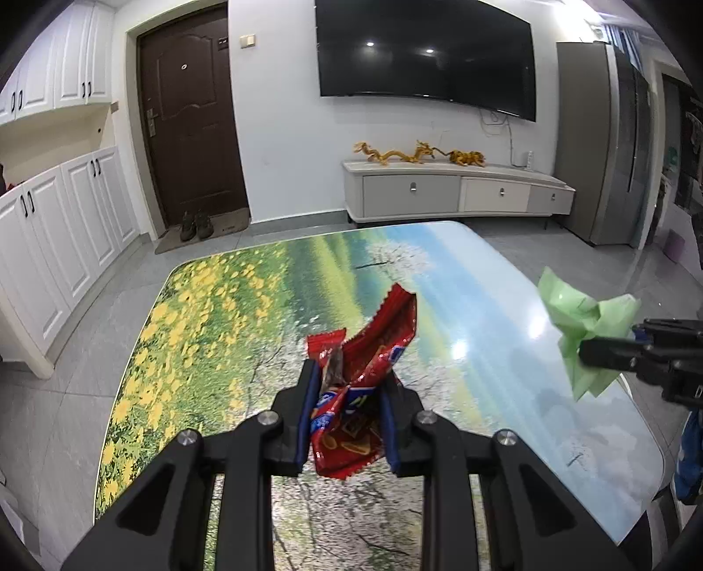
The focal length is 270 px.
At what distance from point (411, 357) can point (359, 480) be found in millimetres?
132

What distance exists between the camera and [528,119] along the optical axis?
51.55 inches

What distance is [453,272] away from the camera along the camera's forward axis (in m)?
0.376

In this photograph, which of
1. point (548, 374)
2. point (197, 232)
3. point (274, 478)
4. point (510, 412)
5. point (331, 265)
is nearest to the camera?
point (274, 478)

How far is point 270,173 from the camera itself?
4.766 feet

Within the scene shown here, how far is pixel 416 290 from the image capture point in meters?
0.348

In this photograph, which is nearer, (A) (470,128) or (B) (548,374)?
(B) (548,374)

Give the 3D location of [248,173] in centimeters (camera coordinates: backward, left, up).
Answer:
(-142.6, 60.1, 73.7)

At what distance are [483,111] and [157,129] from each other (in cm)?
252.5

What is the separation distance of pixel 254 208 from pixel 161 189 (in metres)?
1.151

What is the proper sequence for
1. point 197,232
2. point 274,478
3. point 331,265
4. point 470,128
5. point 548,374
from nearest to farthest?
point 274,478, point 548,374, point 331,265, point 470,128, point 197,232

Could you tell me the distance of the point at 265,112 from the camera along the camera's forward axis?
1.218 metres

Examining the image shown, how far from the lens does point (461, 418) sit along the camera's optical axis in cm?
20.1

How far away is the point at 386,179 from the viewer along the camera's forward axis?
129.5cm

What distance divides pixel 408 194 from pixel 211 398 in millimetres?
1387

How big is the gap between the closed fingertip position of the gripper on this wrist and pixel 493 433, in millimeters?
157

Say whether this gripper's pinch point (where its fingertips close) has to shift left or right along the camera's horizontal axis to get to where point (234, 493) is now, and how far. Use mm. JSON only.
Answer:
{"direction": "left", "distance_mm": 27}

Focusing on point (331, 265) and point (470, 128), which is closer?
point (331, 265)

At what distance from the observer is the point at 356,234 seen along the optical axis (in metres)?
0.486

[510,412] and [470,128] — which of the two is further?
[470,128]

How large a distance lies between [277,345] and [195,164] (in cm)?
223.3

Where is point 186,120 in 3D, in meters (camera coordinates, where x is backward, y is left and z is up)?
(-1.548, 1.308, 1.420)

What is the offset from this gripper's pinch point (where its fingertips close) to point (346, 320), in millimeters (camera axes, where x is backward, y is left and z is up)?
(-179, 2, 7)

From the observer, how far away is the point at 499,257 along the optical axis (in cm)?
40.8

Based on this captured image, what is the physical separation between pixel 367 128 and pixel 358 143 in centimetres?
19.0

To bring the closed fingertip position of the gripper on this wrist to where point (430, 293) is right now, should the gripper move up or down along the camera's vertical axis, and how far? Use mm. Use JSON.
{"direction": "up", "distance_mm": 38}

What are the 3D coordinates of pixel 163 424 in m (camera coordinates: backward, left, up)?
(-0.198, 0.182, -0.127)
